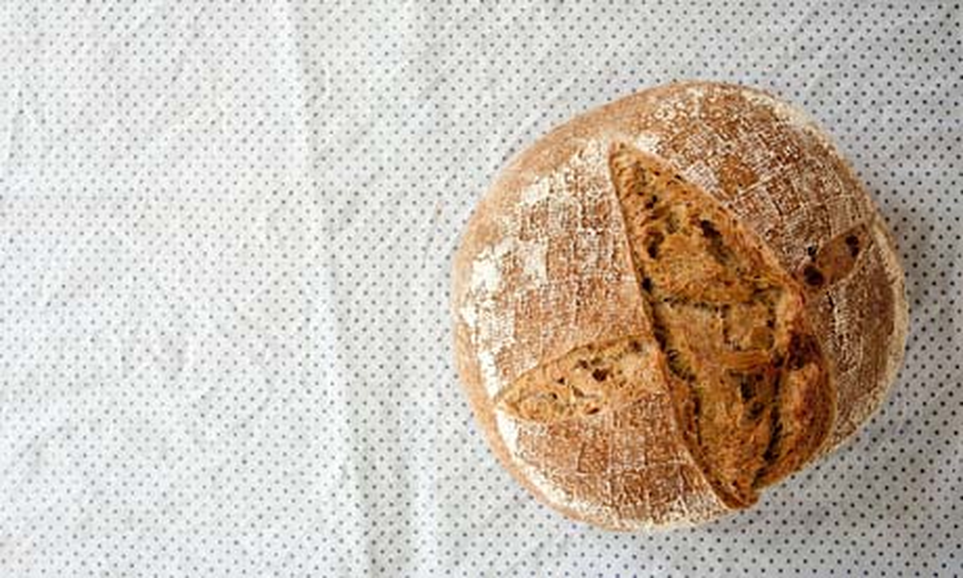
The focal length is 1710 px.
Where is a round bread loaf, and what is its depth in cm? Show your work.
Position in the image: (675, 304)
Opposite edges: (490, 438), (855, 179)
Apparent size = √((855 - 490)² + (438 - 179)²) = 448 px
True size ≈ 20.5 cm
Distance from the camera = focal length × true size / apparent size = 1710 × 20.5 / 448 = 78.2 cm
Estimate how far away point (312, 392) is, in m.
0.96
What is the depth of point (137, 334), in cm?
97.5
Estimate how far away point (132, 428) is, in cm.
97.2
